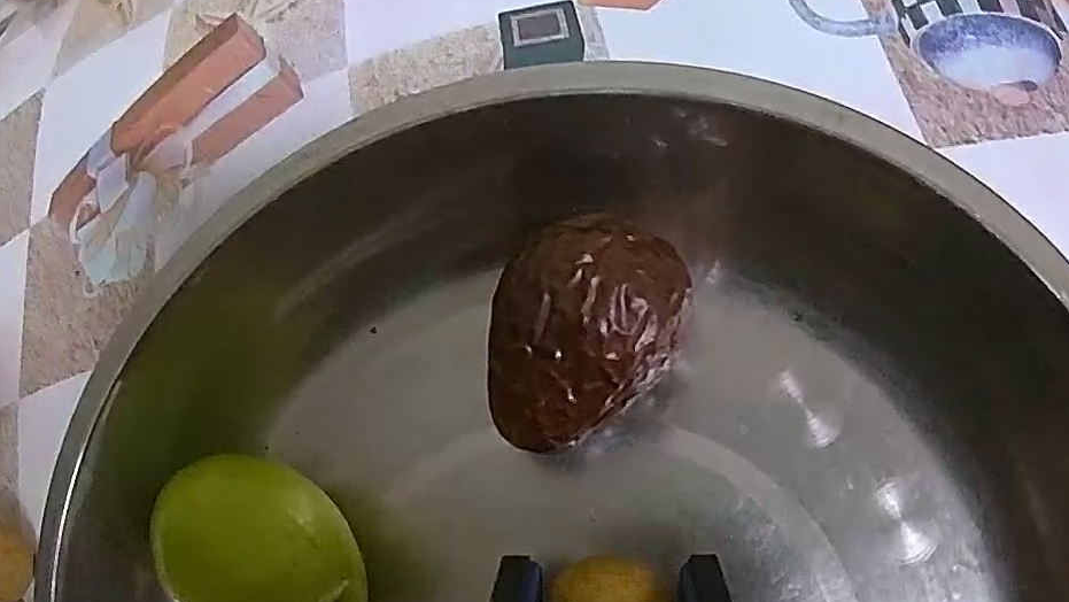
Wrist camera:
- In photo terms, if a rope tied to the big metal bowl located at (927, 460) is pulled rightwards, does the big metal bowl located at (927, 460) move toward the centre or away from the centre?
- away from the centre
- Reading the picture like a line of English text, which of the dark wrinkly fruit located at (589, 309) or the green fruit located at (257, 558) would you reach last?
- the dark wrinkly fruit
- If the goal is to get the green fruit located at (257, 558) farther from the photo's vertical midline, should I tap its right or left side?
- right
